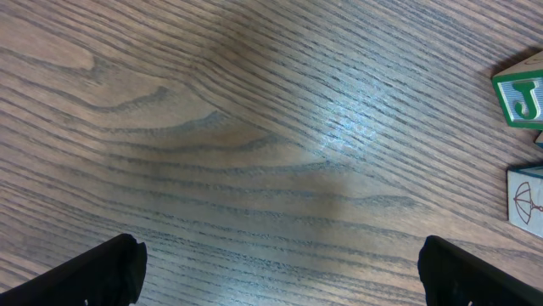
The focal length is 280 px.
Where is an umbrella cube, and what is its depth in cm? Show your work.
Position in the image: (526, 197)
Edge pixels: (524, 168), (524, 229)
Size in the image = 229 - 168 = 61 px
Actual size ≈ 3.3 cm
Distance from the camera = focal length × actual size / size in the image = 280 × 3.3 / 61 = 15.1 cm
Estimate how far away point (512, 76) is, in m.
0.130
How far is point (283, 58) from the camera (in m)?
0.141
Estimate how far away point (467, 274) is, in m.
0.071
